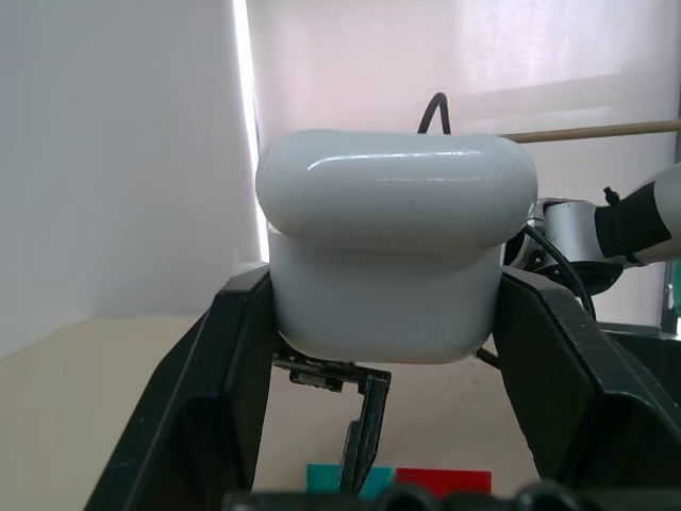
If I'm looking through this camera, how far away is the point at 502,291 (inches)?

The depth is 3.6in.

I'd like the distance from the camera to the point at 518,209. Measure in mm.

Its depth is about 73mm.

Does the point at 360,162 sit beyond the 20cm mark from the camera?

no

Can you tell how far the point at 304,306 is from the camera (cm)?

I'd say 8.8cm.

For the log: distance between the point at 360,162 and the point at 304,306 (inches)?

approx 1.3in

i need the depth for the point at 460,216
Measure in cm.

7.3cm, roughly.

